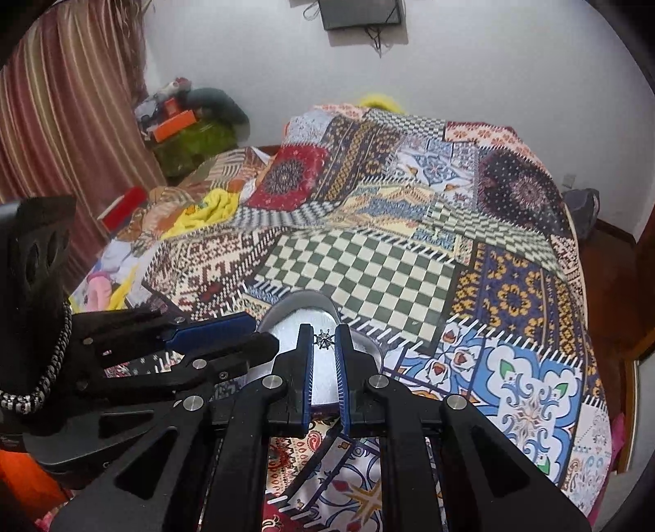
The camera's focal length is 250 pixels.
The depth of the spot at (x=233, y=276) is 11.5 inches.
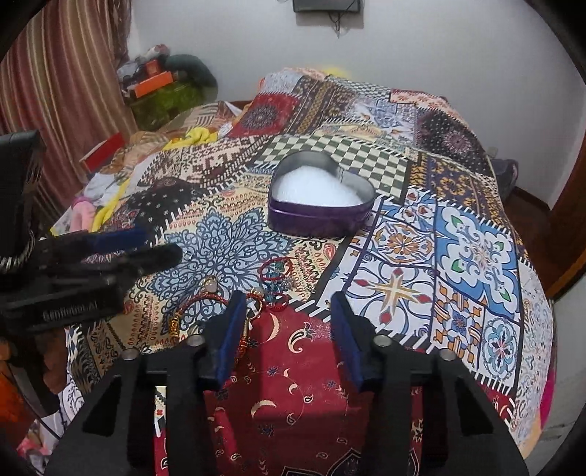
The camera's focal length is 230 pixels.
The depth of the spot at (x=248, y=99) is 57.1 inches.
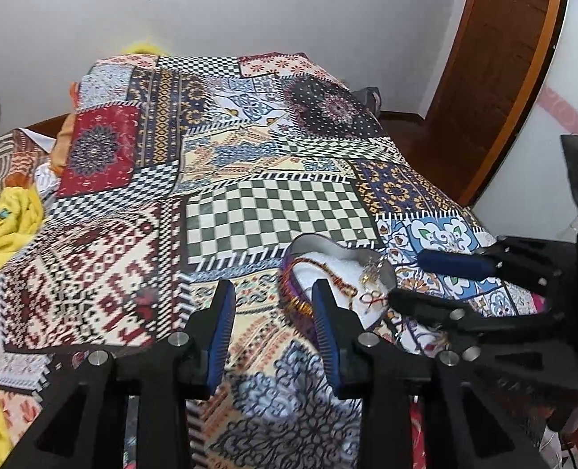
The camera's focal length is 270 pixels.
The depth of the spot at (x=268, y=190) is 11.8 inches.
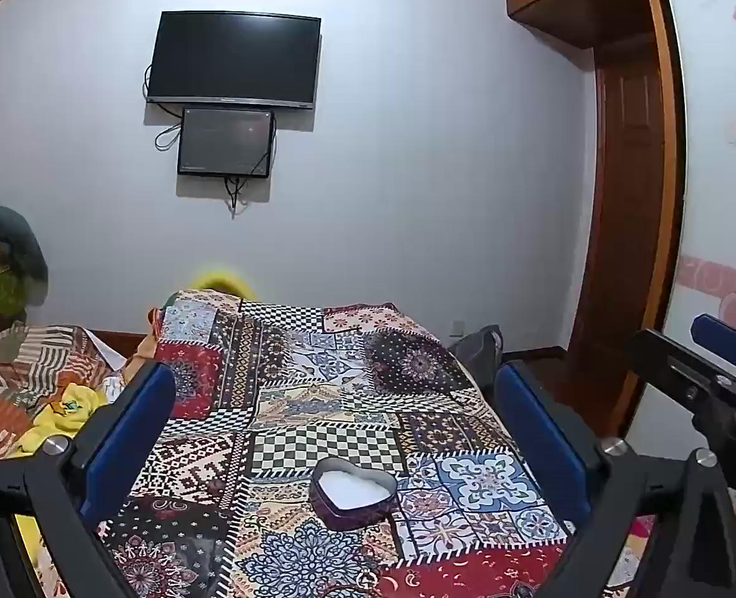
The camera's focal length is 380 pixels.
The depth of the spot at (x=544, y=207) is 78.5 inches.
